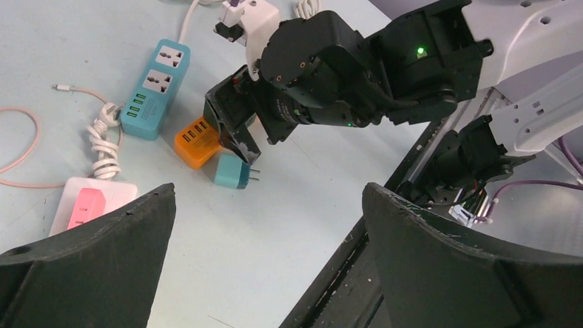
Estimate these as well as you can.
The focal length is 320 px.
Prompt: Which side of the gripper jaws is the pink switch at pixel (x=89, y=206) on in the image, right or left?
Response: left

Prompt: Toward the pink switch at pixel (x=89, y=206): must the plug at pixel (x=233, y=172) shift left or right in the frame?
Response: left

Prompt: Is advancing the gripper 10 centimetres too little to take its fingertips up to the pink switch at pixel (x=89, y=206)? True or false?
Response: False

